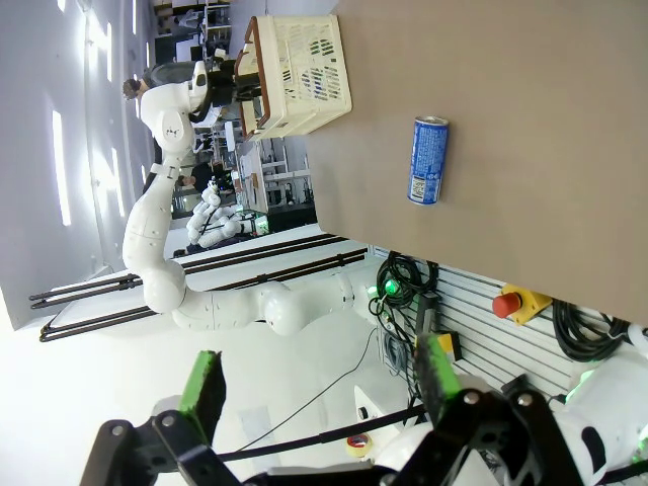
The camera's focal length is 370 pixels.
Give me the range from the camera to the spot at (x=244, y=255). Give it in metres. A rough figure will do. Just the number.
1.7
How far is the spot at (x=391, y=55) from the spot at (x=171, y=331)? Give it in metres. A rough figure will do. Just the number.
1.6
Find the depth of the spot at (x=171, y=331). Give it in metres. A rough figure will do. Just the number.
1.7
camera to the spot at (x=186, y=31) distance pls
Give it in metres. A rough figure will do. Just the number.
6.0
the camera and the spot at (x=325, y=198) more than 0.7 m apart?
Yes
